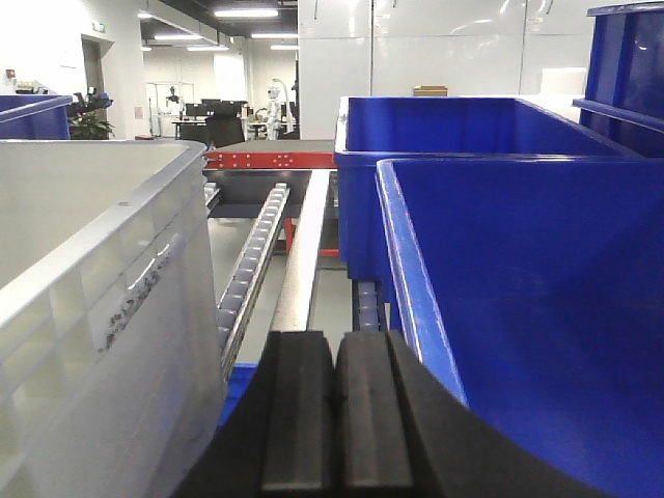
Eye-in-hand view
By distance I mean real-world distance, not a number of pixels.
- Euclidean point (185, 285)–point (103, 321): 0.12m.
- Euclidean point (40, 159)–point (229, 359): 0.25m.
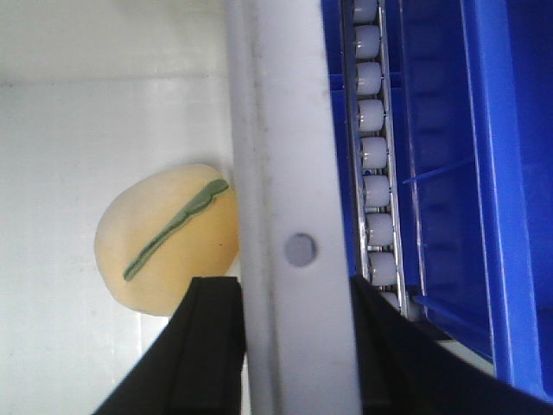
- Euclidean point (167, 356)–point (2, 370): 0.28m.
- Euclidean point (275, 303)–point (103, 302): 0.26m.
